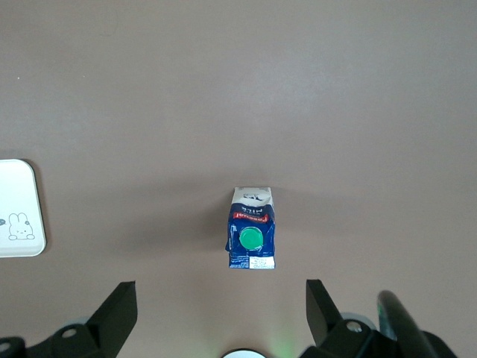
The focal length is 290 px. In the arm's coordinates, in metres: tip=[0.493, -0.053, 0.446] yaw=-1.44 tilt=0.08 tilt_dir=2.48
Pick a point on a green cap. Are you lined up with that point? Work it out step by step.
Green cap: at (250, 236)
Where the gripper would land: (245, 171)
Error right in the image ≈ 0.013 m
Error up in the image ≈ -0.066 m
Image right, in the arm's axes = (cos(yaw), sin(yaw)) = (cos(-1.44), sin(-1.44)) = (0.130, -0.991)
Image up, in the arm's axes = (-sin(yaw), cos(yaw)) = (0.991, 0.130)
Move = error right × image right + error up × image up = 0.013 × (0.130, -0.991) + (-0.066) × (0.991, 0.130) = (-0.064, -0.021) m
Target = tip + move = (0.493, -0.053) + (-0.064, -0.021) = (0.429, -0.074) m
Distance to move = √((-0.064)² + (-0.021)²) = 0.067 m
Lined up (within 0.02 m)? 0.067 ≥ 0.02, so no
